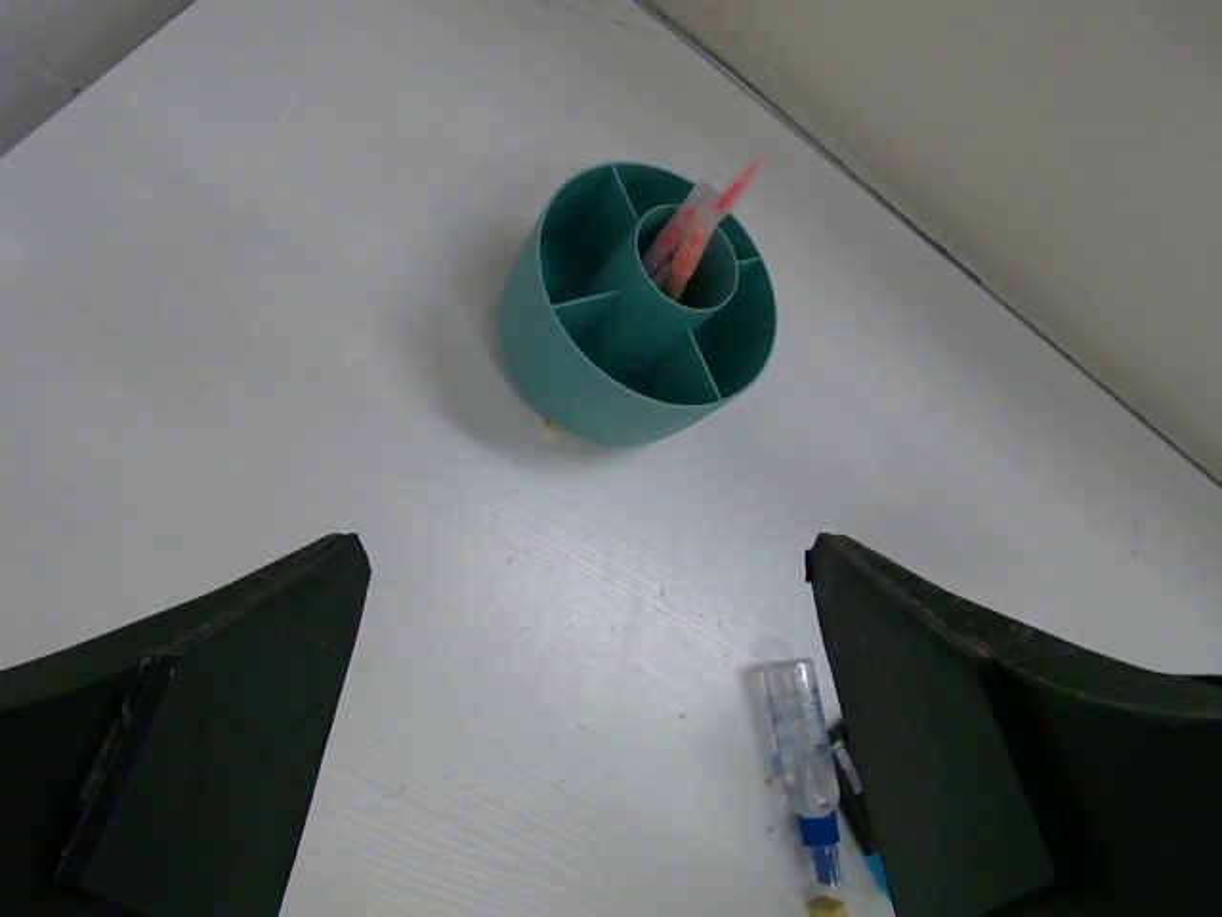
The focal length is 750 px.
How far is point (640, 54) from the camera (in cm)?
58.3
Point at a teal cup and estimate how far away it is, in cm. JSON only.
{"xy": [690, 358], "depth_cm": 41.0}
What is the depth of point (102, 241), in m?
0.377
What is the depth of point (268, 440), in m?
0.385
